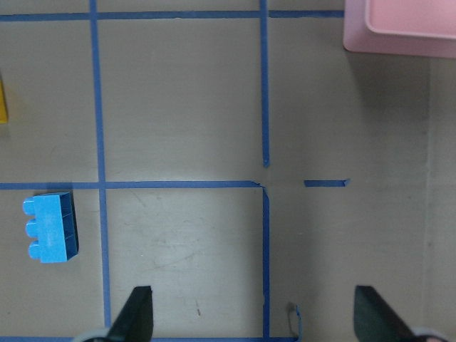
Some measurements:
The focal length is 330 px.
Input: What would a ruler say the blue block @ (51, 226) is, lengthwise? Use metres. No need to be exact.
Output: 0.10
